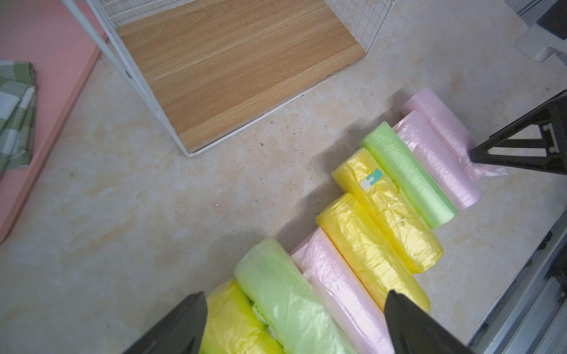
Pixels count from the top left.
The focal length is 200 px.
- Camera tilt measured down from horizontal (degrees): 72
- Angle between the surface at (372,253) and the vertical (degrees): 82
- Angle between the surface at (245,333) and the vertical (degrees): 79
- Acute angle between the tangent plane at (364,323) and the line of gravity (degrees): 87
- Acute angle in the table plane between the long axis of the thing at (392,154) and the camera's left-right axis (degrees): 51
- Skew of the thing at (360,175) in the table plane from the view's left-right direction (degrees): 52
